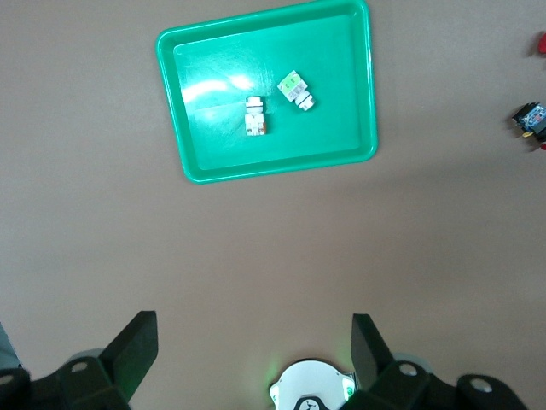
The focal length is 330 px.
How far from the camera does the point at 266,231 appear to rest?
0.636 meters

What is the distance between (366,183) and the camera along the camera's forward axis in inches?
23.56

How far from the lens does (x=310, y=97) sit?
53.4 cm

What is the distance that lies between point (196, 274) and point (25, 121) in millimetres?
420

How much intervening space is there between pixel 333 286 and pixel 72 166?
552 millimetres

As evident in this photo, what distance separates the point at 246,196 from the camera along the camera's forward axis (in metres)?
0.617

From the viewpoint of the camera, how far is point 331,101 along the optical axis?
558 millimetres

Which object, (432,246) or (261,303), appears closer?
(432,246)

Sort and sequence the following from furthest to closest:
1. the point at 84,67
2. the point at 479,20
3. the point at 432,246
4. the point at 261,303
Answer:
1. the point at 261,303
2. the point at 432,246
3. the point at 84,67
4. the point at 479,20

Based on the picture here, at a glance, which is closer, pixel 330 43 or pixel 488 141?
pixel 330 43

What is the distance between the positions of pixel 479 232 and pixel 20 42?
877 millimetres

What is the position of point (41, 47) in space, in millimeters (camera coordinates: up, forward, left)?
(272, 554, 396)

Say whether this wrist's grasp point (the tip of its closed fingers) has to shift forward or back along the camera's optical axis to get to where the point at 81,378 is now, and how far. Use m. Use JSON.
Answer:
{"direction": "back", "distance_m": 0.065}

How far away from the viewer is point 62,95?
57.6cm

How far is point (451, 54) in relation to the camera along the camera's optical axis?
52.8 centimetres

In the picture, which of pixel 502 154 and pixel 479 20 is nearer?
pixel 479 20

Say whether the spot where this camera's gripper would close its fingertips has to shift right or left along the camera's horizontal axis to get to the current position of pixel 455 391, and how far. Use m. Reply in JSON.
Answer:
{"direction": "right", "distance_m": 0.065}

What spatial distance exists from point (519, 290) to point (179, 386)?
0.758m

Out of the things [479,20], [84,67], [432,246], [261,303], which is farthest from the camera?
[261,303]

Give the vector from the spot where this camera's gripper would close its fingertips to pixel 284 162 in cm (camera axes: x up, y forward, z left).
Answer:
(14.3, 41.9, -2.6)

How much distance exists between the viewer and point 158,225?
643mm

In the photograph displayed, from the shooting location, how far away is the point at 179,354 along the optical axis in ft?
2.410

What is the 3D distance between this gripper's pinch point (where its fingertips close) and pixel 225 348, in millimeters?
619

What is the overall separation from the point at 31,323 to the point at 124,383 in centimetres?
80.2

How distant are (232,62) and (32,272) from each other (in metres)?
0.593

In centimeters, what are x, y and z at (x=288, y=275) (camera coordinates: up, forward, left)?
(-13.3, 66.2, -2.6)

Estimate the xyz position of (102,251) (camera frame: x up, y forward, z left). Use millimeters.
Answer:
(-87, 665, 350)
